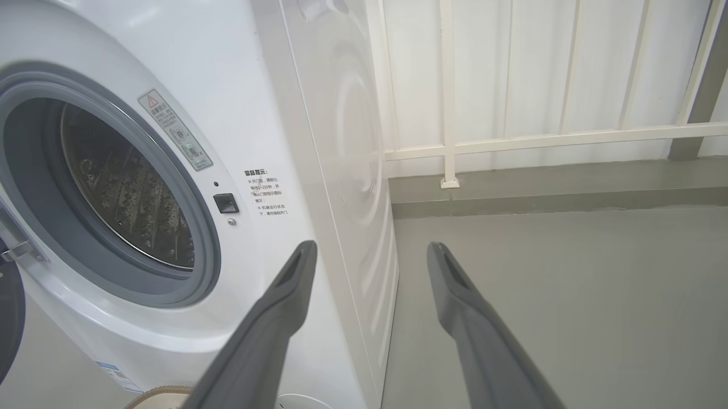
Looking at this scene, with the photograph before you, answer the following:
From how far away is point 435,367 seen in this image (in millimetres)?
571

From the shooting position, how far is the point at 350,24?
0.38 metres

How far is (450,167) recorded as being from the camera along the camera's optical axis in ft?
3.58

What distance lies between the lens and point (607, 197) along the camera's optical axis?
88.2 cm

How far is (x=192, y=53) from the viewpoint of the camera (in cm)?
19.8

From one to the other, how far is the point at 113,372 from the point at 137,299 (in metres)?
0.28

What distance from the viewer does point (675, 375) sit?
1.512 ft

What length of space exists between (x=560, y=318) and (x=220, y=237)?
2.241 ft

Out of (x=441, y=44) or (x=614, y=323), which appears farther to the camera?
(x=441, y=44)

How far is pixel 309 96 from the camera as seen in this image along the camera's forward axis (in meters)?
0.25

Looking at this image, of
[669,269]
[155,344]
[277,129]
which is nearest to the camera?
[277,129]

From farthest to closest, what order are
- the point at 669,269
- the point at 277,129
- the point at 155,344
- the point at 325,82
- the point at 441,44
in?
the point at 441,44
the point at 669,269
the point at 155,344
the point at 325,82
the point at 277,129

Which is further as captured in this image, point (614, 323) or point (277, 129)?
point (614, 323)

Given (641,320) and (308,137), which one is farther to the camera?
(641,320)

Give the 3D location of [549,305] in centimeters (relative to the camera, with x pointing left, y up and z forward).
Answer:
(-42.2, -17.7, 64.2)

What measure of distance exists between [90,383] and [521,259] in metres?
1.12

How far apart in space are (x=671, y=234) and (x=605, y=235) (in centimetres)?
15.7

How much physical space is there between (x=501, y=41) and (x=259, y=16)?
38.02 inches

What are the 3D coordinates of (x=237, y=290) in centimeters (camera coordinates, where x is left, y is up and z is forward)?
(16.6, -8.1, 36.3)

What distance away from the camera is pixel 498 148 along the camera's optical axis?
102.2 cm

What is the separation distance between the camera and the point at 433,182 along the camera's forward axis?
3.805ft

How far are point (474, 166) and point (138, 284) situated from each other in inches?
44.29

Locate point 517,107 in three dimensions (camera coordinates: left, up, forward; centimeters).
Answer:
(-52.6, 42.2, 97.0)
